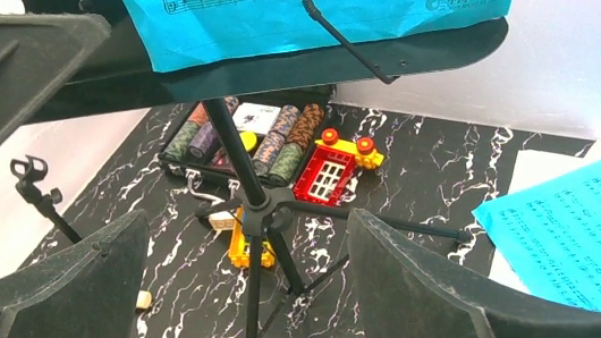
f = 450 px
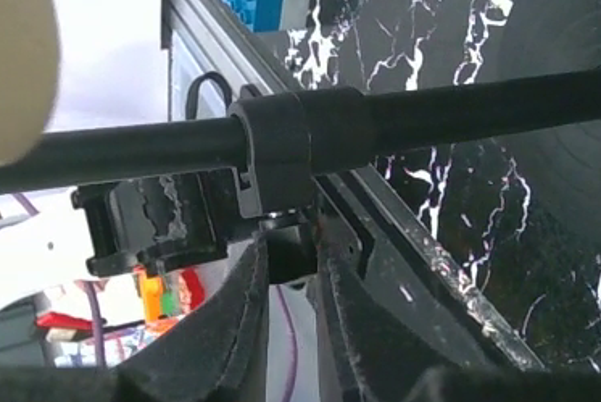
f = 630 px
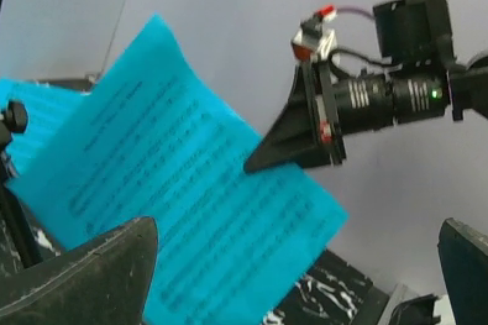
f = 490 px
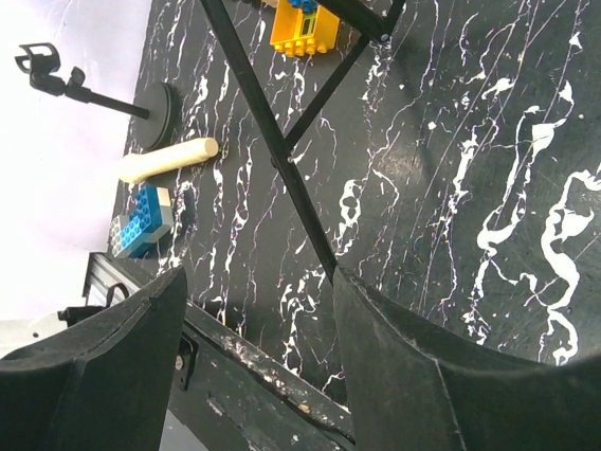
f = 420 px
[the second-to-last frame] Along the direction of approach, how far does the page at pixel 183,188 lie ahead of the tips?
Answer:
196 millimetres.
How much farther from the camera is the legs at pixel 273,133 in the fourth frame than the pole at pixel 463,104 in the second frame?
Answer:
116 millimetres.
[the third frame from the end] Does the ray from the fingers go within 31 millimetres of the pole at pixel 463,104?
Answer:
No.
